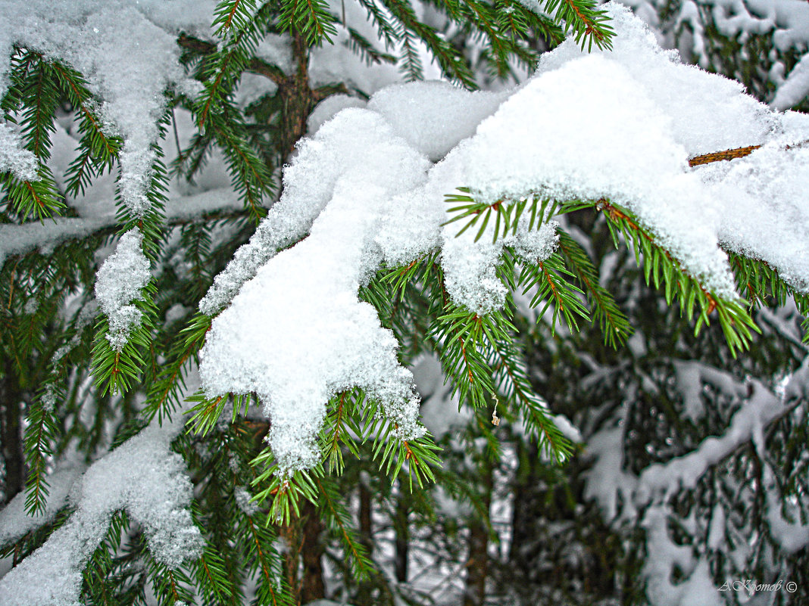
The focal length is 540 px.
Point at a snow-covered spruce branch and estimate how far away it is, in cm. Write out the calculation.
Location: (616, 226)
Endpoints: (449, 202), (754, 325)
Apparent size = √((754 - 449)² + (325 - 202)²) = 329 px
Actual size ≈ 23.0 cm
Distance from the camera = focal length × actual size / apparent size = 540 × 23.0 / 329 = 37.8 cm
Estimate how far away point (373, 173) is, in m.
0.500
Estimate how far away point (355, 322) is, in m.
0.418
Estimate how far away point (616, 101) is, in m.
0.382
